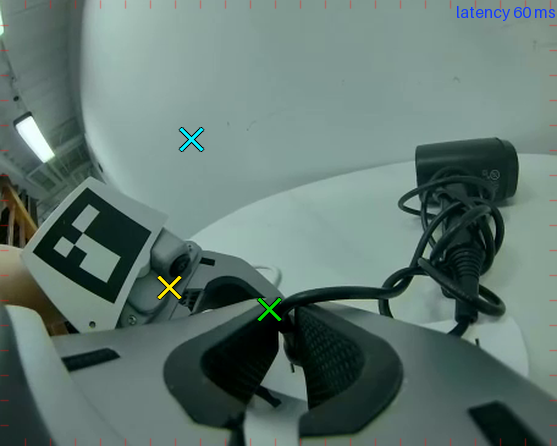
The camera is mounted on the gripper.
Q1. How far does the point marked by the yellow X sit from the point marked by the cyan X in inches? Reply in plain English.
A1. As the crow flies, the point marked by the cyan X to the point marked by the yellow X is 24.5 inches.

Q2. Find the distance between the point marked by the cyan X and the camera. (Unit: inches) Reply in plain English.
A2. The estimated depth of the point marked by the cyan X from the camera is 22.9 inches.

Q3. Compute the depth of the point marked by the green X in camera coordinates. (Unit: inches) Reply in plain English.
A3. From the viewpoint of this photo, the point marked by the green X is 3.8 inches away.

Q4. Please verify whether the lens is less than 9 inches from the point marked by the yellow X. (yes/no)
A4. yes

